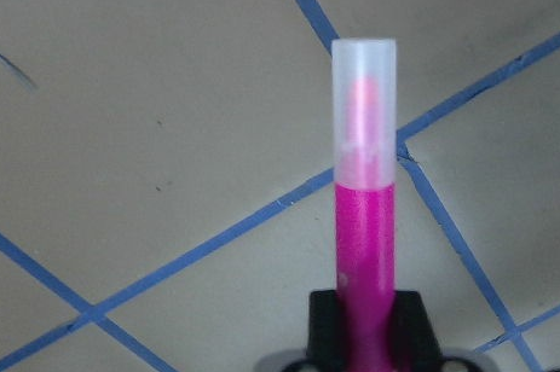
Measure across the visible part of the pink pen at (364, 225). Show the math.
Physical size ≈ 1.5 cm
Opposite edges: (336, 225), (393, 225)
Size in pixels = 393 - 336 = 57 px
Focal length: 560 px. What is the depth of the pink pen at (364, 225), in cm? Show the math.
Distance from the camera = focal length · physical size / size in pixels = 560 · 1.5 / 57 = 14.7 cm
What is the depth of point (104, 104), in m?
0.314
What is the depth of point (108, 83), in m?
0.309
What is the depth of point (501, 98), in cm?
35.8
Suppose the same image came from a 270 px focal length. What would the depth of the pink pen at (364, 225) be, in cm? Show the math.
Distance from the camera = focal length · physical size / size in pixels = 270 · 1.5 / 57 = 7.1 cm
